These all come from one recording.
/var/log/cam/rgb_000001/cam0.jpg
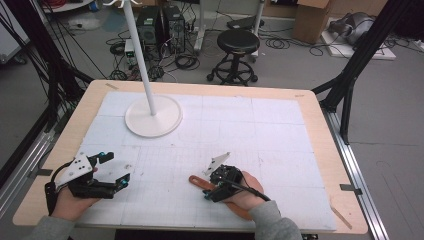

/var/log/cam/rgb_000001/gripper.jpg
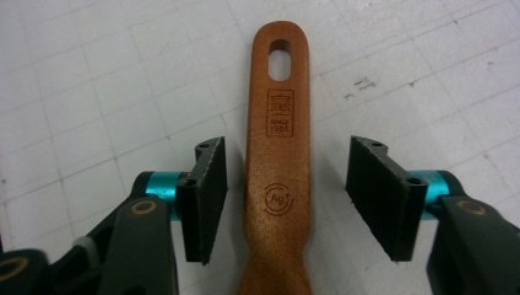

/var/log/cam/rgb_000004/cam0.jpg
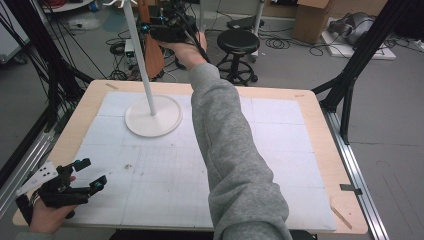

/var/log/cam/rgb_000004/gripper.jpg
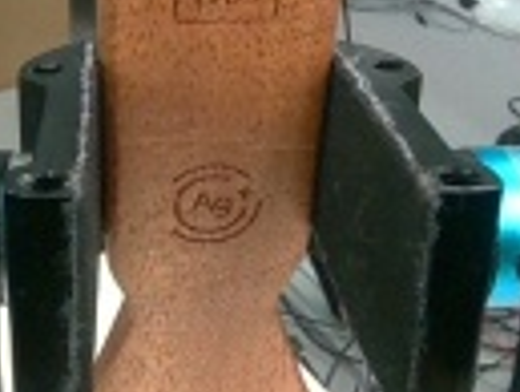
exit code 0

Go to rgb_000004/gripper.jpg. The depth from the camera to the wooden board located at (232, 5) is 8.9 cm.
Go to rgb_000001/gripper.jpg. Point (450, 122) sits 11.0 cm from the camera.
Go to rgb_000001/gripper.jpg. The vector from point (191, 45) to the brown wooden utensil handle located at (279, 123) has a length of 5.8 cm.
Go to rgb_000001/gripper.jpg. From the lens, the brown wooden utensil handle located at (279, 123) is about 10.2 cm away.
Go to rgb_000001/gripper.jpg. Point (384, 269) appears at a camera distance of 9.7 cm.
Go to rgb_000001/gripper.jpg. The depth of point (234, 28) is 12.4 cm.
